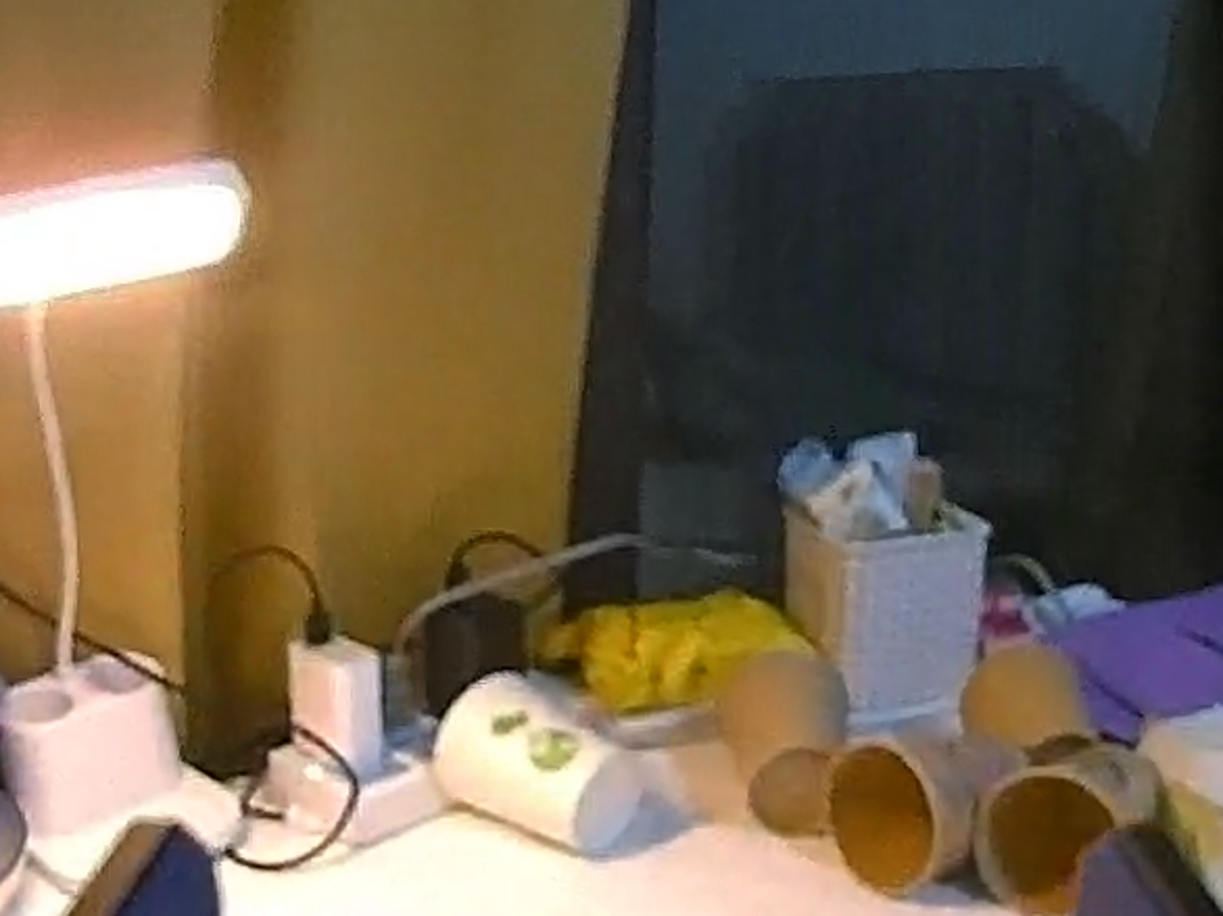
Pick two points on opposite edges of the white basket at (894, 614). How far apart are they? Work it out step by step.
Actual size ≈ 11.6 cm
Edges: (789, 613), (979, 613)
Apparent size = 979 - 789 = 190 px
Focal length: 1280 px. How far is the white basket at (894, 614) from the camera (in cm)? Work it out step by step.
Depth = focal length × actual size / apparent size = 1280 × 11.6 / 190 = 78.1 cm
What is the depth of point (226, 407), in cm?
60.5
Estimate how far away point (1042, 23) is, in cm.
93.7
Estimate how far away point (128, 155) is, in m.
0.503
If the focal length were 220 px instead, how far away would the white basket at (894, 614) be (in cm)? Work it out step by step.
Depth = focal length × actual size / apparent size = 220 × 11.6 / 190 = 13.4 cm
